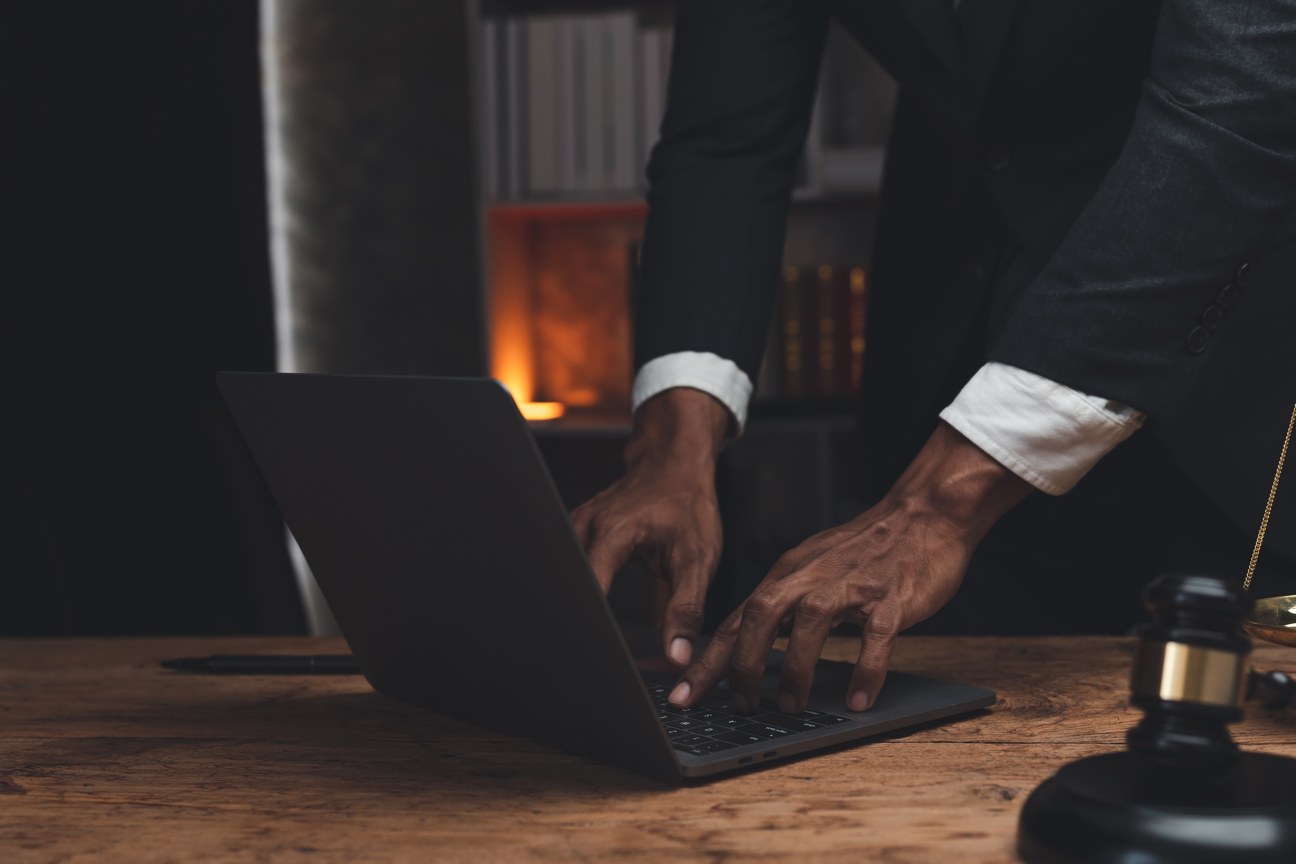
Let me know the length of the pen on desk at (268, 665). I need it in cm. 13.0 centimetres.
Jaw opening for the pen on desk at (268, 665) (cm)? 1.2 centimetres, roughly.
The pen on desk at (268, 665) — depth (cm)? Estimated at 116.4 centimetres.
